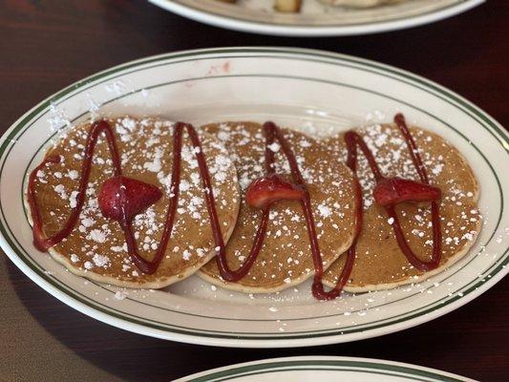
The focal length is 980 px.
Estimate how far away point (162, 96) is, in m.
0.637
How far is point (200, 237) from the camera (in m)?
0.566
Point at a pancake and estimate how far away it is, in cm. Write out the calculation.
Location: (151, 168)
Edge pixels: (27, 210), (239, 197)
Apparent size = √((239 - 27)² + (210 - 197)²) = 212 px
Physical size ≈ 12.4 cm
Depth = focal length × physical size / apparent size = 980 × 12.4 / 212 = 57.3 cm
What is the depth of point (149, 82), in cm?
63.5
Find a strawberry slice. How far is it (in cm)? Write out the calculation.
Location: (404, 191)
Edge pixels: (373, 191), (441, 192)
Apparent size = √((441 - 373)² + (192 - 191)²) = 68 px
Physical size ≈ 4.0 cm
Depth = focal length × physical size / apparent size = 980 × 4.0 / 68 = 57.6 cm
